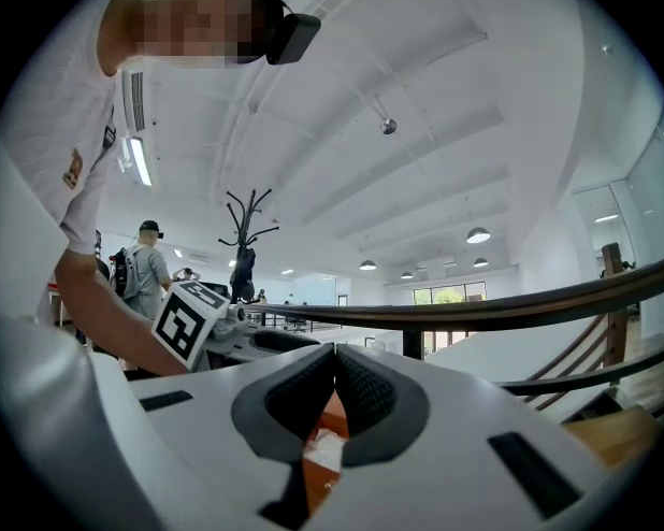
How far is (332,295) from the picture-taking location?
294.10 inches

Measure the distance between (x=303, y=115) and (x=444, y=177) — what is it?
139.12 inches

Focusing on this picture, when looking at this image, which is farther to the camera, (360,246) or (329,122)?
(360,246)

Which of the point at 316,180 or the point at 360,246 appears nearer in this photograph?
the point at 316,180

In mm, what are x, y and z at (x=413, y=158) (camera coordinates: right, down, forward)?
(1747, -2302, 2891)

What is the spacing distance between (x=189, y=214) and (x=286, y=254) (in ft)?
13.026

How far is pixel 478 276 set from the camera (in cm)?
587.6

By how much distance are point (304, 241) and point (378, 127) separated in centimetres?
505.1

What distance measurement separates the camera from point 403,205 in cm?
454.0

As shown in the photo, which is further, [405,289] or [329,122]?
[405,289]

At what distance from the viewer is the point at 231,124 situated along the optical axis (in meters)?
1.998

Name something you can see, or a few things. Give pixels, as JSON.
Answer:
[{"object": "black branching coat stand", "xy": [247, 240]}, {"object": "backpack", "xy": [120, 274]}]

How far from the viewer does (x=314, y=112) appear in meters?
2.150

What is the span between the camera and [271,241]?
6.398 metres

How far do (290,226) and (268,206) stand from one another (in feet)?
4.992

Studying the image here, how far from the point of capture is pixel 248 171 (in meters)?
3.304

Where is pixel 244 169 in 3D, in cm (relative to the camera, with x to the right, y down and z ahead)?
(-207.6, -226.4, 322.7)

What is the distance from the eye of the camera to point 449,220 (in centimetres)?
477.3
